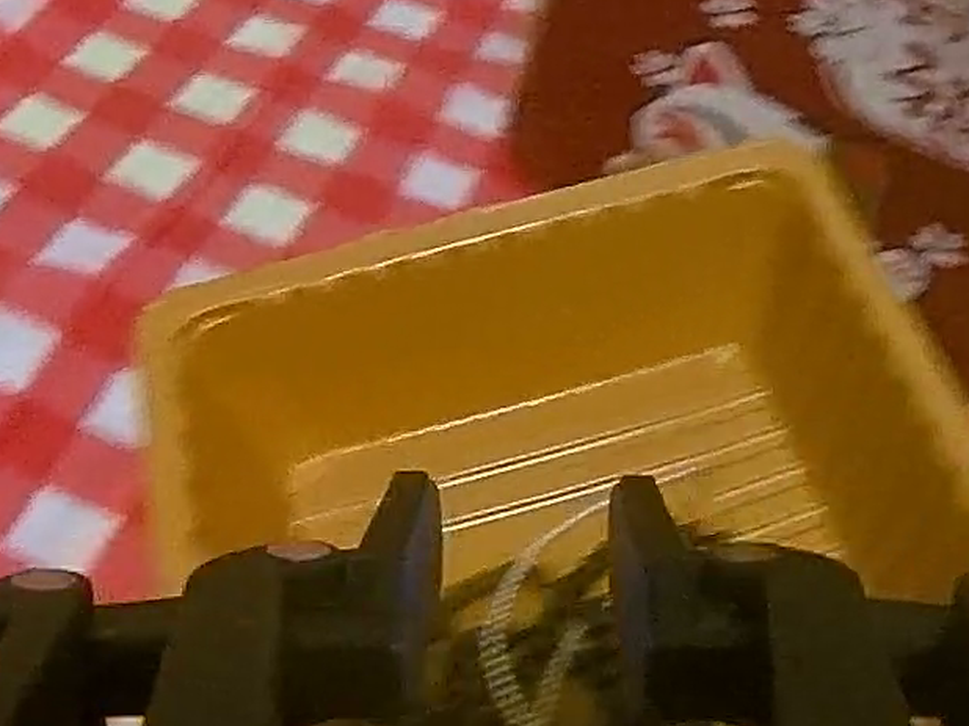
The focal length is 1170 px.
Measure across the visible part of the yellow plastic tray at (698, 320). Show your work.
Actual span: about 22.5 cm
Edge pixels: (142, 361), (948, 373)
Span in the image = sqrt((948 - 142)^2 + (373 - 361)^2) = 806 px
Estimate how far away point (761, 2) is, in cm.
41.7
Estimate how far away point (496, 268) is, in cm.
35.4
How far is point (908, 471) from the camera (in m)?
0.30
